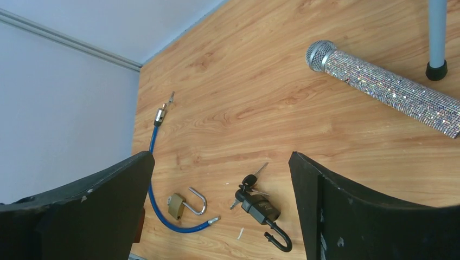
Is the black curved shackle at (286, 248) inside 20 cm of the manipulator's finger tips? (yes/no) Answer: No.
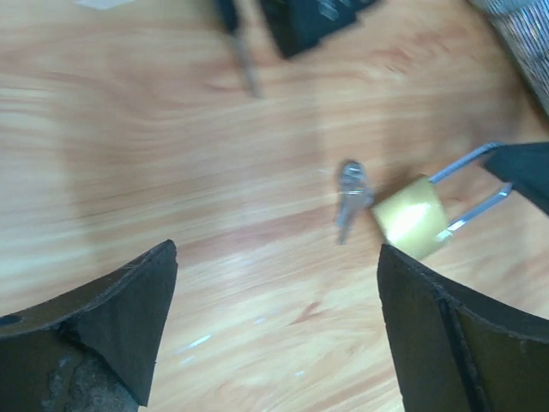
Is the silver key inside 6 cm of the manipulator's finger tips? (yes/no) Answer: No.
